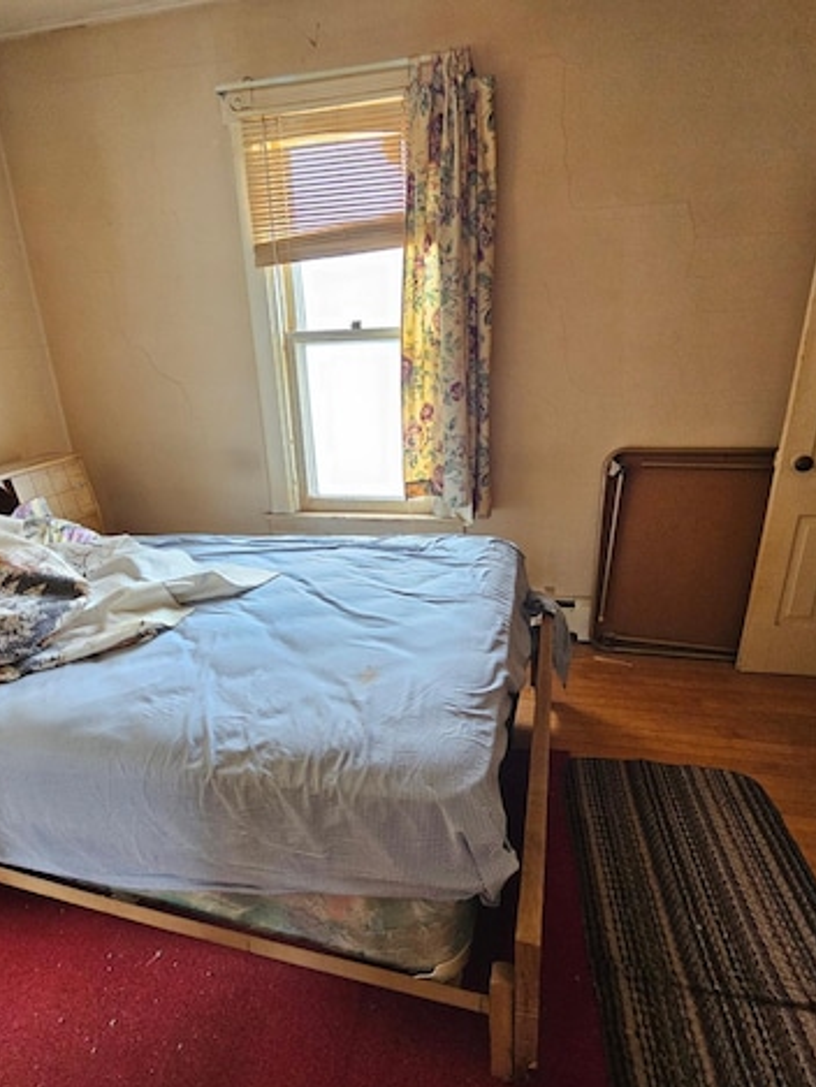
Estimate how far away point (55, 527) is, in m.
2.07
